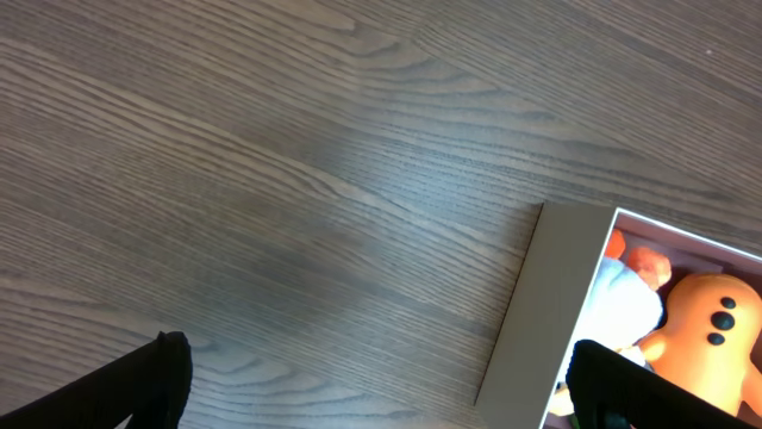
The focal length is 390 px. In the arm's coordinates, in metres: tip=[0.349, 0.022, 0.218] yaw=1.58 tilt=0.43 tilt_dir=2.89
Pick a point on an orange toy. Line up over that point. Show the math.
Orange toy: at (697, 350)
Going straight down, the gripper lands at: (348, 245)
Offset right in the picture: about 0.271 m
Offset up in the picture: about -0.077 m
Picture right, in the arm's axes = (cos(yaw), sin(yaw)) = (cos(1.58), sin(1.58)) = (-0.009, 1.000)
Picture up, in the arm's axes = (-sin(yaw), cos(yaw)) = (-1.000, -0.009)
Move = offset right * picture right + offset up * picture up = 0.271 * (-0.009, 1.000) + (-0.077) * (-1.000, -0.009) = (0.075, 0.272) m
Goal = tip + move = (0.349, 0.022) + (0.075, 0.272) = (0.424, 0.294) m
Length of the move = sqrt(0.075^2 + 0.272^2) = 0.282 m
Lined up already (within 0.02 m)? 0.282 >= 0.02, so no
